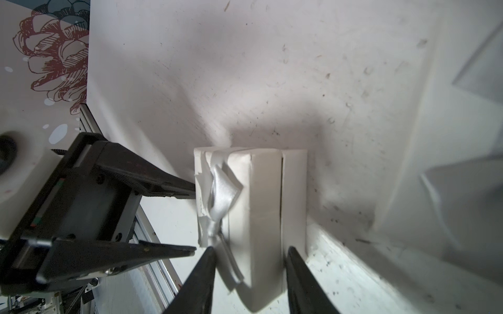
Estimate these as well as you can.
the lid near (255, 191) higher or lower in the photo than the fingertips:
higher
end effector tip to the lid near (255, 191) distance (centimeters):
3.8
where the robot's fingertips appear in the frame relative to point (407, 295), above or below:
above
